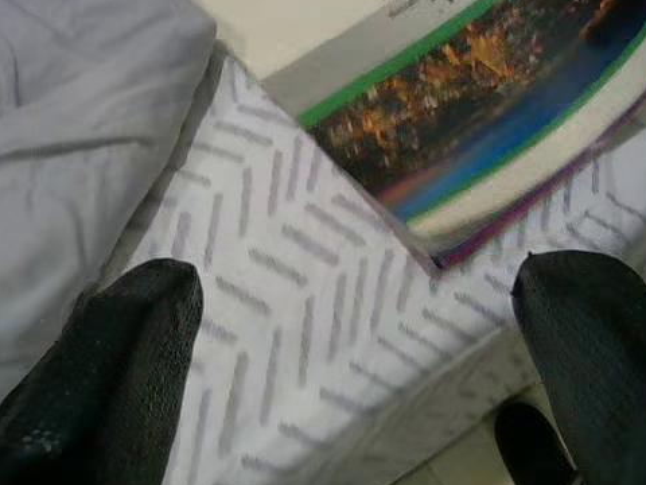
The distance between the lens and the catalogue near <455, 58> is 28.3 cm.
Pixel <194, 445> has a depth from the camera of 22.6 cm.
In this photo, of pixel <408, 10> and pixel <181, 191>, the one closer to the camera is pixel <181, 191>.
